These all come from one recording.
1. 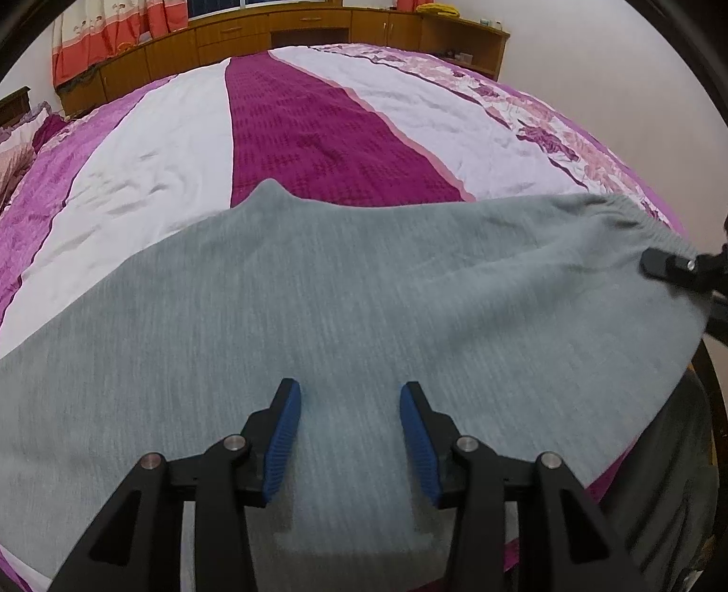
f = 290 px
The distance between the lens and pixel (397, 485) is 9.3 cm.
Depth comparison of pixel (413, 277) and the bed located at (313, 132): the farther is the bed located at (313, 132).
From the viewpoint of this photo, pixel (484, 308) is 13.2 cm away.
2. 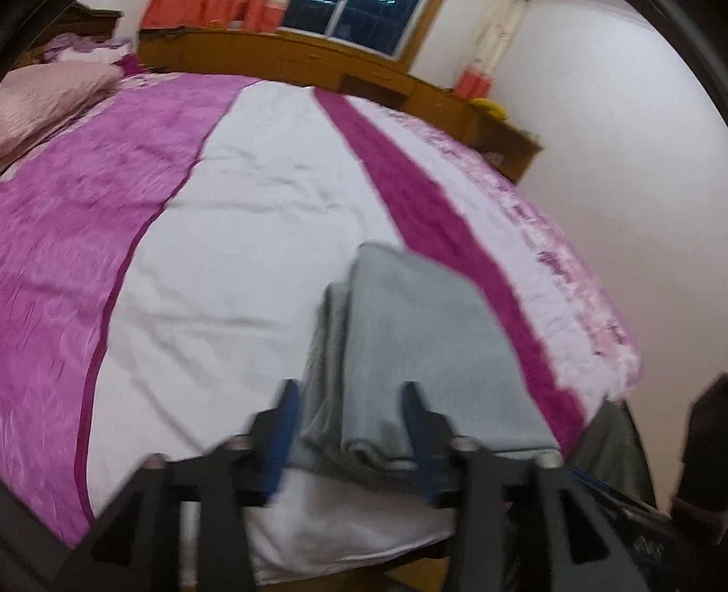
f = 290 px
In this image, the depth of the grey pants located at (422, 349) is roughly 17.6 cm.
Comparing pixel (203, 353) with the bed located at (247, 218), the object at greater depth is the bed located at (247, 218).
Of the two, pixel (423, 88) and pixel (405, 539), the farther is pixel (423, 88).
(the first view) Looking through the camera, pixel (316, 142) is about 26.0 cm away.
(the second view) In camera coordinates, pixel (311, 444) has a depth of 15.2 cm.
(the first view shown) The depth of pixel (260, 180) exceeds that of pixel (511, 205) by 4.4 cm.
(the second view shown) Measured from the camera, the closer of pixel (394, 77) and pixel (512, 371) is pixel (512, 371).
